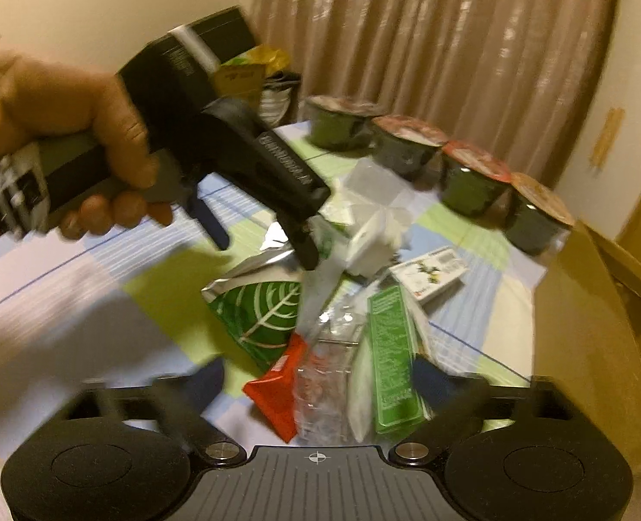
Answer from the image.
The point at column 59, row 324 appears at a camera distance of 18.0 cm.
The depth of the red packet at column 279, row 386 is 16.5 cm.
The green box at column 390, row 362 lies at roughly 16.3 cm from the camera.
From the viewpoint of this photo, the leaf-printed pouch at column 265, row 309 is 18.3 cm away.
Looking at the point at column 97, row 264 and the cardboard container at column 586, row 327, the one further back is the point at column 97, row 264.
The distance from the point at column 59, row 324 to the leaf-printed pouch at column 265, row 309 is 16.2 cm.
